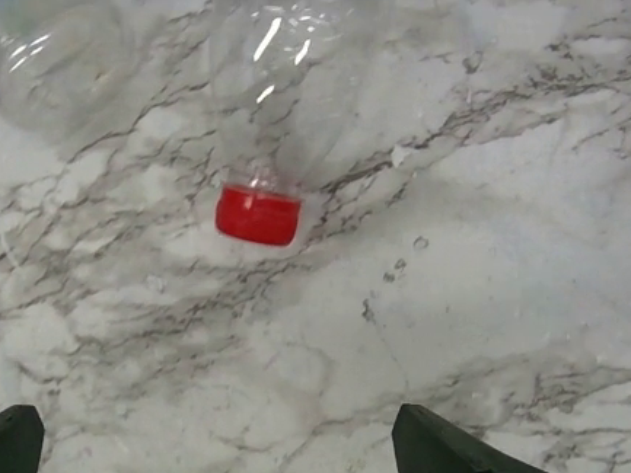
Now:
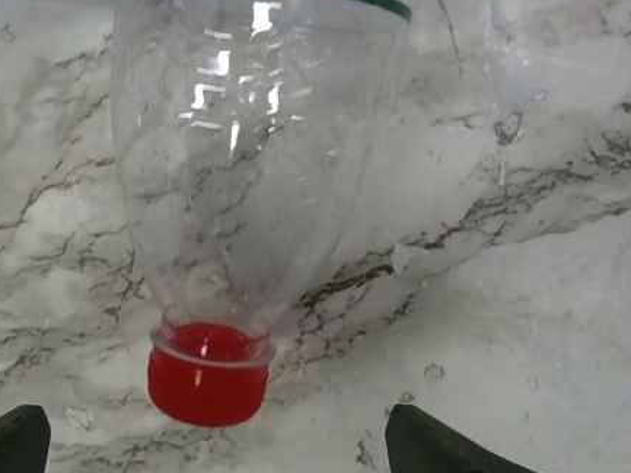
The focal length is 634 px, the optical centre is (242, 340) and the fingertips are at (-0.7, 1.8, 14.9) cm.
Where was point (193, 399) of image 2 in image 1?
[247, 220]
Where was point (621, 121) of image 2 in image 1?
[549, 57]
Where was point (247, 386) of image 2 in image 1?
[286, 216]
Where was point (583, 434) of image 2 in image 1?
[531, 293]
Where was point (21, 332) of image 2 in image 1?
[121, 214]
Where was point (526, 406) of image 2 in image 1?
[489, 271]
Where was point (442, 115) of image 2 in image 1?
[428, 54]
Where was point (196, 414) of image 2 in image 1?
[246, 231]
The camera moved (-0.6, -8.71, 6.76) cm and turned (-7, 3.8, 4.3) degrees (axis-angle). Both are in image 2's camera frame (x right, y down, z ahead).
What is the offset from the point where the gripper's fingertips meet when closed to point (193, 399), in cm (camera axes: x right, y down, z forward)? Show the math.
Match in image 1: (247, 220)
Lens distortion: small
With the camera's turn undone = (247, 220) rotated by (7, -3.8, -4.3) degrees = (192, 139)
Parallax in y = 139 - 399 = -260 px
Pixels from centre = 139 - 340 = -201 px
Depth = (focal length × move down - pixels from centre × move ahead) / parallax = (634 × (-8.71) - (-201) × 6.76) / (-260) = (-5522.14 - (-1358.76)) / (-260) = -4163.38 / (-260) = 16.0 cm
Right of the camera = (x - centre x) × depth / focal length = (193 - 242) × 16.0 / 634 = -1.2 cm
Down from the camera = (y - centre y) × depth / focal length = (399 - 340) × 16.0 / 634 = 1.5 cm
From the fingertips = (right, down, depth) - fingertips = (-1.2, 1.5, 16.0) - (-0.7, 1.8, 14.9) = (-0.5, -0.3, 1.1) cm
If I closed now, would that point be between the fingertips? maybe
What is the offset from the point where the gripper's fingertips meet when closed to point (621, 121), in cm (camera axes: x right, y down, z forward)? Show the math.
Match in image 1: (549, 57)
Lens distortion: small
With the camera's turn undone = (549, 57) rotated by (7, -3.8, -4.3) degrees = (491, -54)
Parallax in y = -54 - 121 = -175 px
Pixels from centre = -54 - 340 = -394 px
Depth = (focal length × move down - pixels from centre × move ahead) / parallax = (634 × (-8.71) - (-394) × 6.76) / (-175) = (-5522.14 - (-2663.44)) / (-175) = -2858.7 / (-175) = 16.3 cm
Right of the camera ≈ 9.9 cm
Down from the camera ≈ -5.7 cm
From the fingertips = (right, down, depth) - fingertips = (9.9, -5.7, 16.3) - (-0.7, 1.8, 14.9) = (10.6, -7.5, 1.4) cm
If I closed now, would that point be between the fingertips? no
